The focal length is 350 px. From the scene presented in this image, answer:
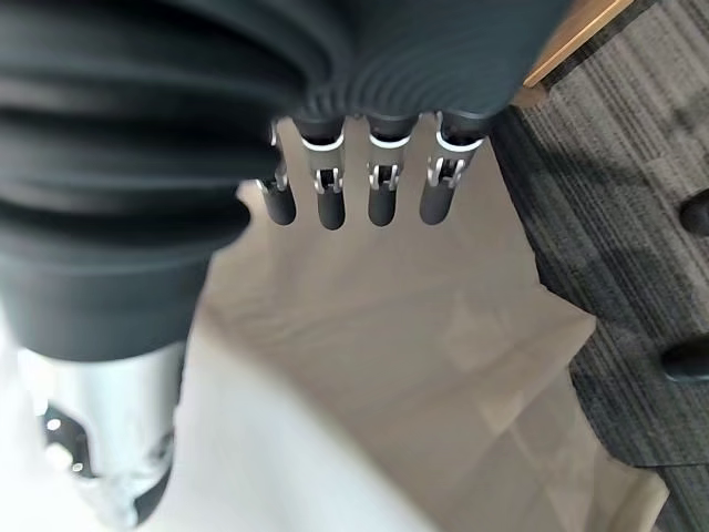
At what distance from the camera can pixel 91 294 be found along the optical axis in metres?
0.060

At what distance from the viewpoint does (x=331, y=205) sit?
0.175 meters

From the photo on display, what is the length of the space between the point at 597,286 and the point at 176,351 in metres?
0.807

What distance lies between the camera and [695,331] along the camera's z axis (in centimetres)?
59.7

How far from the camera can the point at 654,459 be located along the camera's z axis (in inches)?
25.09

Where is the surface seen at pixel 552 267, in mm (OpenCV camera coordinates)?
(446, -32, 730)

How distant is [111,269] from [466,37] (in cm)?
7.4

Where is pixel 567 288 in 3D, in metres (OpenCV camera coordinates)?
(0.467, 0.012, 0.714)

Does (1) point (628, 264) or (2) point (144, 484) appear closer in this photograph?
(2) point (144, 484)

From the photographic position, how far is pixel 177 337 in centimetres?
7.7

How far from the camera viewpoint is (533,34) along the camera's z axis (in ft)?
0.218

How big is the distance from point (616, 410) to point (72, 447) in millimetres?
866

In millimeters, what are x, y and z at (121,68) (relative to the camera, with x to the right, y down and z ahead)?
(-27, -27, 44)

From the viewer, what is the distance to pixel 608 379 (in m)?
0.678

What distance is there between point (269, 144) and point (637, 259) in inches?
31.68

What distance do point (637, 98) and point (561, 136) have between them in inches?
5.04

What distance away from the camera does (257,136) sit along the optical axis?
0.064m

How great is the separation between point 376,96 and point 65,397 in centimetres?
8.9

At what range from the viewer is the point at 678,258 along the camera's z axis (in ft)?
1.991

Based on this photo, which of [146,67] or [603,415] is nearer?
[146,67]

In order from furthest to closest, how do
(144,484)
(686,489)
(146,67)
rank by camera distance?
(686,489)
(144,484)
(146,67)

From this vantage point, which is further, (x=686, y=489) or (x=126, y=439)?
(x=686, y=489)

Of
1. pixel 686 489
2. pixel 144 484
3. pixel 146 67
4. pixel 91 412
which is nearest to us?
pixel 146 67
